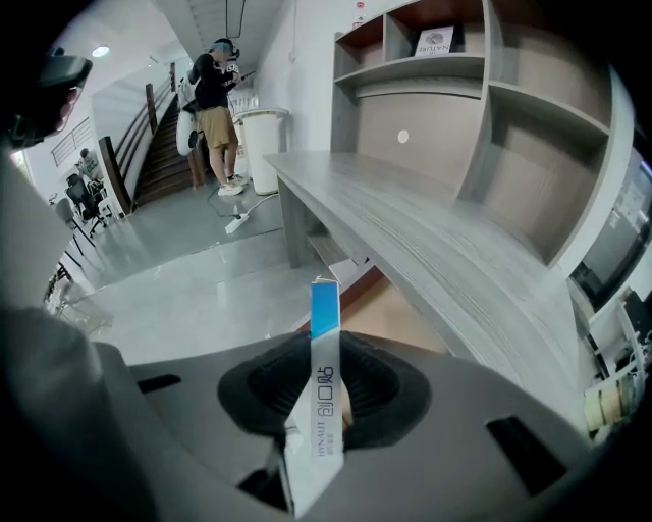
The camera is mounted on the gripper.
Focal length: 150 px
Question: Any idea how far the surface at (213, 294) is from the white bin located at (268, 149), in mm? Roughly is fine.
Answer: ~1246 millimeters

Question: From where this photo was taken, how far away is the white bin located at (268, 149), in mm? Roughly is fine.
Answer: ~1144 millimeters

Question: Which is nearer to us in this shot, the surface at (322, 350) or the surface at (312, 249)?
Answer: the surface at (322, 350)

